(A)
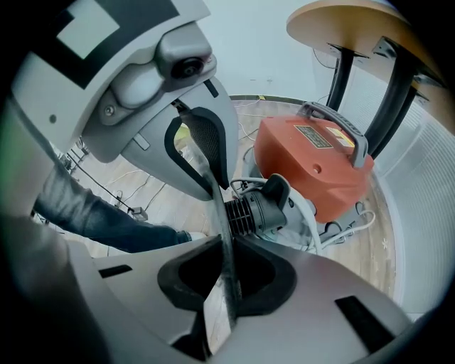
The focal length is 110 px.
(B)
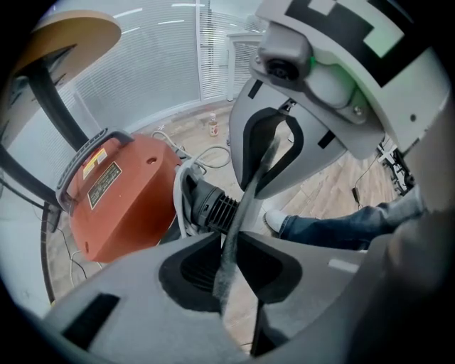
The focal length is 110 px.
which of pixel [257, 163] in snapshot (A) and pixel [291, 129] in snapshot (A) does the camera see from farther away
pixel [257, 163] in snapshot (A)
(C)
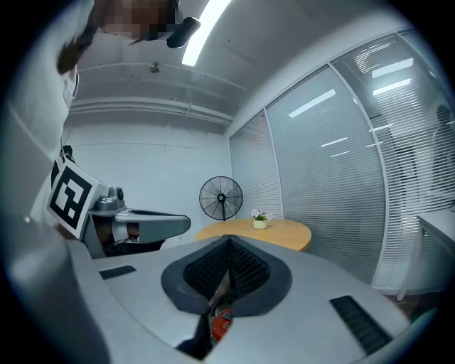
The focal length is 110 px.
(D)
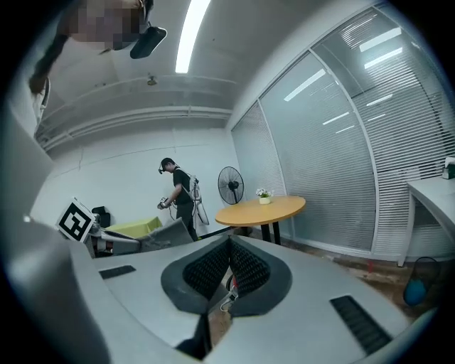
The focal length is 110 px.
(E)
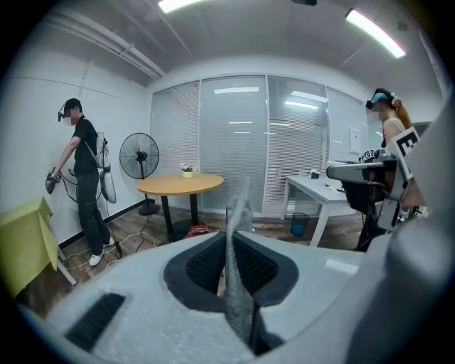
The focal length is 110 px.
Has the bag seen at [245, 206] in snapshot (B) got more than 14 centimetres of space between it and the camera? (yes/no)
no
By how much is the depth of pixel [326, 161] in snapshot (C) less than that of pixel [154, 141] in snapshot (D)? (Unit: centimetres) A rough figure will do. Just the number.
119
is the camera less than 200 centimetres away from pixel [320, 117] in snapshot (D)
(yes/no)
yes
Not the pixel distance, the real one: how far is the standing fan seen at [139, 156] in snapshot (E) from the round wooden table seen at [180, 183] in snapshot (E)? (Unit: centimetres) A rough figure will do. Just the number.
121
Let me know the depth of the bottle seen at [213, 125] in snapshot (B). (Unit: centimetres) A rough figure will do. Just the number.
70
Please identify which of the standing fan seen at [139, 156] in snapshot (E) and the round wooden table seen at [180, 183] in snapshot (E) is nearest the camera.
round wooden table
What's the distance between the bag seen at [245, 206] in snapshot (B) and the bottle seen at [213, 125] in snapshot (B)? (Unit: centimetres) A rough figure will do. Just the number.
73
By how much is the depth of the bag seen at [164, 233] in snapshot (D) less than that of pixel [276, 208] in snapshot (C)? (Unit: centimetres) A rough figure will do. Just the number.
110
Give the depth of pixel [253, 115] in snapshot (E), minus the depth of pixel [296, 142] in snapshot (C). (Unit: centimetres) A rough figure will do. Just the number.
39
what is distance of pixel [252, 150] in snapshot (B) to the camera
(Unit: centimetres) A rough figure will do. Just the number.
12
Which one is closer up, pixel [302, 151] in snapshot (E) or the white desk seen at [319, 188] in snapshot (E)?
white desk seen at [319, 188] in snapshot (E)
